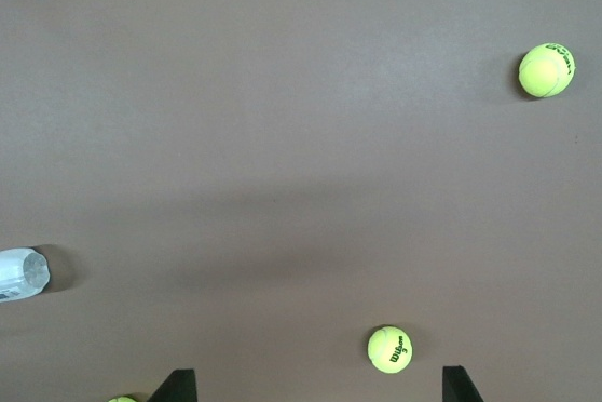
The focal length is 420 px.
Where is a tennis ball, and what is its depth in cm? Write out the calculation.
Pixel: (547, 67)
Endpoints: (546, 43), (546, 96)
Apparent size = 96 − 43 = 53 px
True size ≈ 6.5 cm
Depth = focal length × true size ÷ apparent size = 420 × 6.5 ÷ 53 = 51.5 cm
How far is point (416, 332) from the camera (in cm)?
67.3
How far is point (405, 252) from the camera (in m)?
0.642
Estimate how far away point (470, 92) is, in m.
0.586
